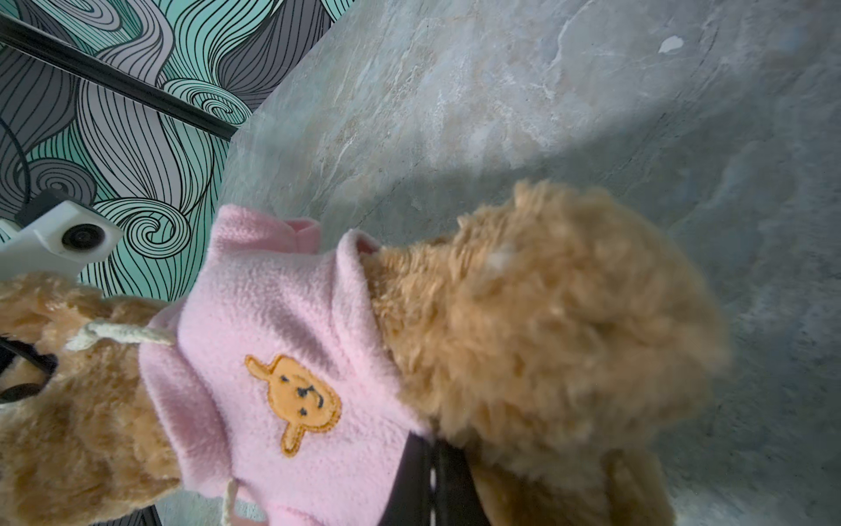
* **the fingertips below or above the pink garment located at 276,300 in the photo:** Below.
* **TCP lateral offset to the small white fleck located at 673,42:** Right 112 millimeters.
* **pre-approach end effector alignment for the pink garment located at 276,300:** Left 58 millimeters; up 24 millimeters.
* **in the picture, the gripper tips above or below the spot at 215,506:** Above.
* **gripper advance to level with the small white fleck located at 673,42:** 100 millimeters.
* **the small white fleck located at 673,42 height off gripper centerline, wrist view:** Up 110 millimeters.
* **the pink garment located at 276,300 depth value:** 111 millimeters.
